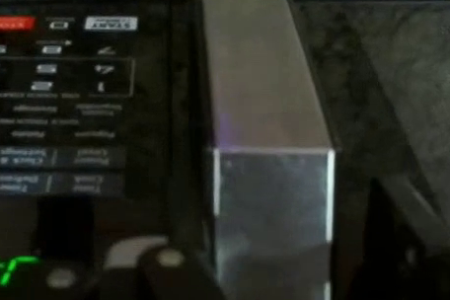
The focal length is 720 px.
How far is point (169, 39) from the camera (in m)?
0.269
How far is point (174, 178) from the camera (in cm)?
19.9
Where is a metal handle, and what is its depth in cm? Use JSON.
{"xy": [272, 156], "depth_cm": 14.5}
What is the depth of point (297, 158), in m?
0.145
